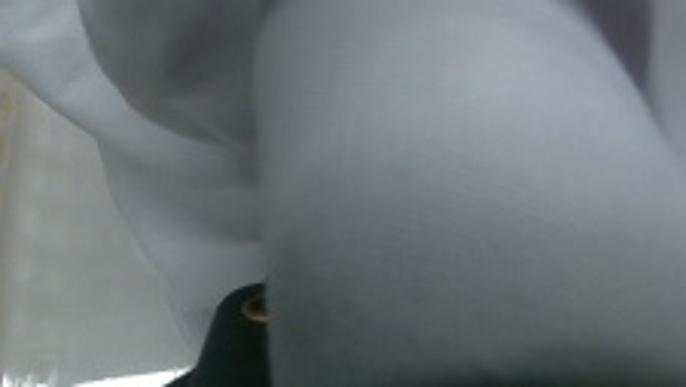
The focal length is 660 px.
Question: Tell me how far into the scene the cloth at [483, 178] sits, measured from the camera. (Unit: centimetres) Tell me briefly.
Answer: Around 5.7 cm.

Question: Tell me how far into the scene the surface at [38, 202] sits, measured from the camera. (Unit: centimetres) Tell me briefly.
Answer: Around 18.9 cm.

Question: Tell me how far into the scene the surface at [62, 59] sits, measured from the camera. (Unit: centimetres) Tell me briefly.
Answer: Around 10.8 cm.

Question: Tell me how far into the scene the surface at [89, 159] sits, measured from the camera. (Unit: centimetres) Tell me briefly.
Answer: Around 19.7 cm.

